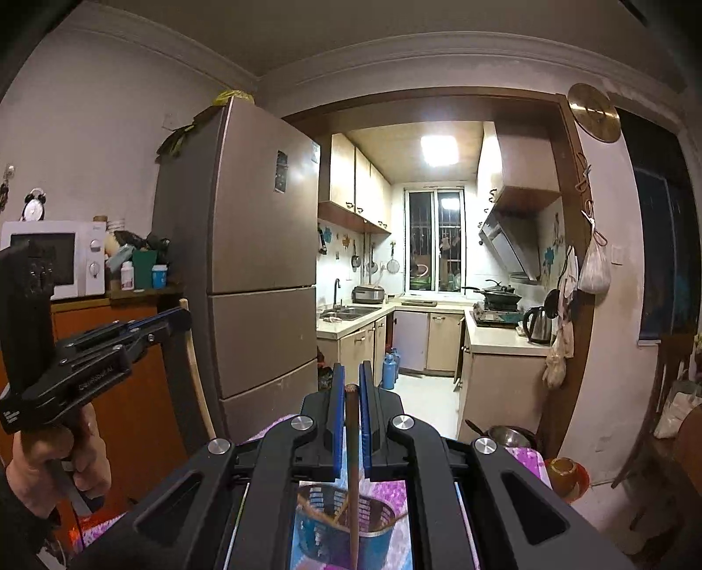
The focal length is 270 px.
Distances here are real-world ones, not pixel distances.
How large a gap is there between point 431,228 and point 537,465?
3.205 m

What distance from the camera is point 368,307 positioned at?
282.2 cm

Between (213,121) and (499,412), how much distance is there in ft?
6.530

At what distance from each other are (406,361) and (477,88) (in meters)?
2.728

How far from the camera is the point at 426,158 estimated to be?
2448mm

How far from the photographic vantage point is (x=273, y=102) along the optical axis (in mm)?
1402

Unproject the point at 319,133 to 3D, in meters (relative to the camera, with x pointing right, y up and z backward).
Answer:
(-0.199, 1.081, -1.516)

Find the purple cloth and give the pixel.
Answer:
(529,463)

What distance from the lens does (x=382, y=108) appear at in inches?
47.31

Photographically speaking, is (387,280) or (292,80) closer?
(292,80)

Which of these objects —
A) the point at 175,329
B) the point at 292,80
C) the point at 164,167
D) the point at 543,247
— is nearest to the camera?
the point at 175,329

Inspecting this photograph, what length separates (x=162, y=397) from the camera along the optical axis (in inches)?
31.16

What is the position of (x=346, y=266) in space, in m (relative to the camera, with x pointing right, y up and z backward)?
(-0.033, 0.371, -3.067)

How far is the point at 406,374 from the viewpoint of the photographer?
3000 mm

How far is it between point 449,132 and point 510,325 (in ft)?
5.322

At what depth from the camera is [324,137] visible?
1778 mm

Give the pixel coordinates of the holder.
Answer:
(347,522)

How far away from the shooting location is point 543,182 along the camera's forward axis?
1.111 meters

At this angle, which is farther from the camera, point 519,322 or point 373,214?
point 373,214
